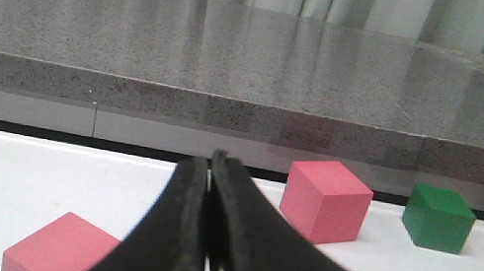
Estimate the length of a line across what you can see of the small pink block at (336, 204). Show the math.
Physical size ≈ 8.1 cm
Opposite edges: (285, 190), (364, 213)
Apparent size = sqrt((364 - 285)^2 + (213 - 190)^2) = 82 px
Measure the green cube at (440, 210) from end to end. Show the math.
Physical size ≈ 6.8 cm
Opposite edges: (428, 247), (448, 189)
Apparent size = sqrt((448 - 428)^2 + (247 - 189)^2) = 61 px
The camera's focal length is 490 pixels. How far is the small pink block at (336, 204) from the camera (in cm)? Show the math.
Distance = focal length * physical size / apparent size = 490 * 8.1 / 82 = 48.4 cm
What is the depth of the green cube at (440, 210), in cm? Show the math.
Distance = focal length * physical size / apparent size = 490 * 6.8 / 61 = 54.6 cm
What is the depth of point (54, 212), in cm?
45.0
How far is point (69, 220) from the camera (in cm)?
35.5
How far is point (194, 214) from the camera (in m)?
0.086
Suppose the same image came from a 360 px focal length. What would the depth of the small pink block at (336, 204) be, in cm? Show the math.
Distance = focal length * physical size / apparent size = 360 * 8.1 / 82 = 35.6 cm
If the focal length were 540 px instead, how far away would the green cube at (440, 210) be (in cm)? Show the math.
Distance = focal length * physical size / apparent size = 540 * 6.8 / 61 = 60.2 cm
